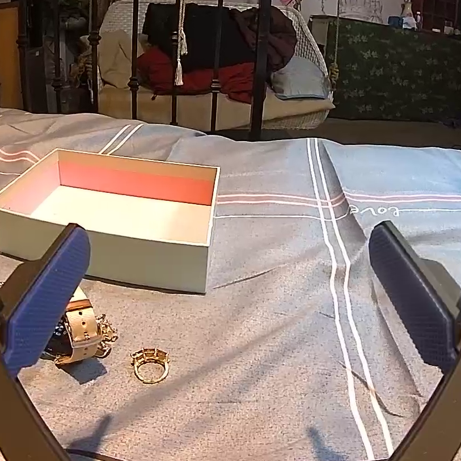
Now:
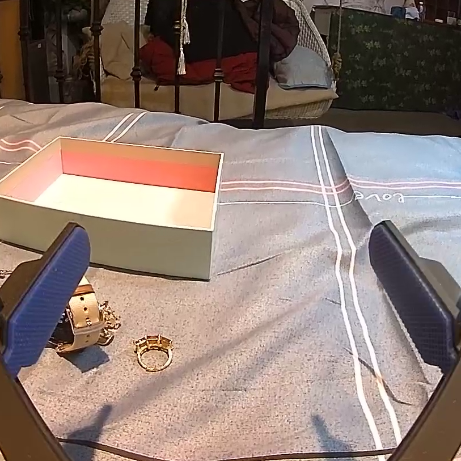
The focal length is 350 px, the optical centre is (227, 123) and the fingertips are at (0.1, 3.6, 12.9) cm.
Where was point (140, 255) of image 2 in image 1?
[136, 268]
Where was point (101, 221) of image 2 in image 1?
[97, 235]
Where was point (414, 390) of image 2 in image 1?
[407, 403]
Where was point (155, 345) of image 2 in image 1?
[152, 358]
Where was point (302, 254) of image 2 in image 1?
[297, 268]
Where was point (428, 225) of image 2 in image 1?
[422, 239]
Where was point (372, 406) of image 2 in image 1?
[365, 418]
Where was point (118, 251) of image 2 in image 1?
[115, 264]
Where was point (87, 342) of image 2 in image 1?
[84, 354]
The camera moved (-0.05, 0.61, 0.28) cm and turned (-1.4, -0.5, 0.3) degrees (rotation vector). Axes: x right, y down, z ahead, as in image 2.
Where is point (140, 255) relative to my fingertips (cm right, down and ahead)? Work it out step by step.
Match in image 1: (136, 268)
Lens distortion: too large to triangulate
Depth by eye ≈ 24.8 cm
Right of the camera ≈ -6.6 cm
Down from the camera ≈ 10.1 cm
From the fingertips = (right, down, depth) - fingertips = (-6.6, 10.1, 24.8) - (0.1, 3.6, 12.9) = (-6.7, 6.5, 11.9) cm
Between the fingers? no
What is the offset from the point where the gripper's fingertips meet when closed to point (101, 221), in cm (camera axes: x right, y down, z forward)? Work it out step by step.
Match in image 1: (97, 235)
Lens distortion: too large to triangulate
Depth by eye ≈ 24.1 cm
Right of the camera ≈ -9.4 cm
Down from the camera ≈ 7.3 cm
From the fingertips = (right, down, depth) - fingertips = (-9.4, 7.3, 24.1) - (0.1, 3.6, 12.9) = (-9.5, 3.7, 11.2) cm
Between the fingers? no
